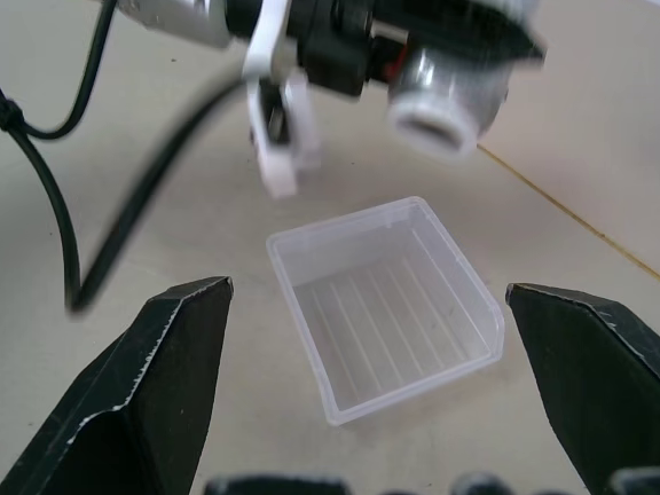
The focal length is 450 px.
**which is deeper the box near [386, 308] or pixel [596, 355]
1) pixel [596, 355] 2) the box near [386, 308]**
2

**In the actual world, pixel [380, 52] is how far from the box near [386, 308]?
1) 149 millimetres 2) 530 millimetres 3) 281 millimetres 4) 1000 millimetres**
1

**Need depth of pixel [338, 486] from the camera.
1) 49 millimetres 2) 147 millimetres 3) 85 millimetres 4) 255 millimetres**
1

